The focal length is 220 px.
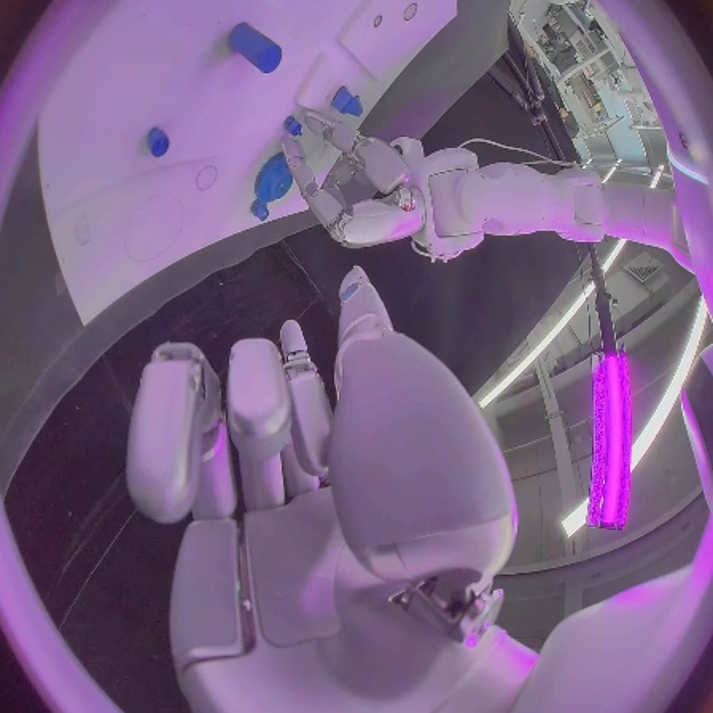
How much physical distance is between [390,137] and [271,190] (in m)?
0.354

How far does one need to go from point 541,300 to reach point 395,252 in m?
0.826

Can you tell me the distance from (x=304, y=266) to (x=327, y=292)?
6.00 inches

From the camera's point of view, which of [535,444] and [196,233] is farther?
[535,444]

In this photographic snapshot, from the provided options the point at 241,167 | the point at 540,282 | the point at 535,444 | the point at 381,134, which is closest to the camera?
the point at 241,167

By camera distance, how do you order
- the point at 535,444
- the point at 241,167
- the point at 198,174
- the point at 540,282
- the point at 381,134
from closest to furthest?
the point at 198,174 < the point at 241,167 < the point at 381,134 < the point at 540,282 < the point at 535,444

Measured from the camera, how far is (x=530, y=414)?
7.570 ft

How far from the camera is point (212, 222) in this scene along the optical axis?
0.205 m

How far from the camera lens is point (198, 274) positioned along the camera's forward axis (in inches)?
10.35

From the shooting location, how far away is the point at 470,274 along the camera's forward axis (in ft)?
2.975

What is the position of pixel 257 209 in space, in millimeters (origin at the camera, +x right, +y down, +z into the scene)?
(-134, -160, 248)

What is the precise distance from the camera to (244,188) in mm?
211

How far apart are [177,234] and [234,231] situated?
10.0 cm

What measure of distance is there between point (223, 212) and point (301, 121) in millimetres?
128

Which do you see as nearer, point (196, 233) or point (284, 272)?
point (196, 233)

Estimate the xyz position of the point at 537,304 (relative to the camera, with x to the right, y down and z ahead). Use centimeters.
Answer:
(96.6, -22.2, 90.1)

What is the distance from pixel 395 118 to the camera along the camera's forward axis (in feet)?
1.110

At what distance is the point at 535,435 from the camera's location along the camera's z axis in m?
2.140

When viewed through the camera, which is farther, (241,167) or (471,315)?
(471,315)

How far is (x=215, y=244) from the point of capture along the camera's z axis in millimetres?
256

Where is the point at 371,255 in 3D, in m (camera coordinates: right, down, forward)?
(0.070, -0.373, 0.950)

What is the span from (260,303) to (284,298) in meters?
0.120

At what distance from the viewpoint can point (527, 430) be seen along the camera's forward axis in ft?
7.441
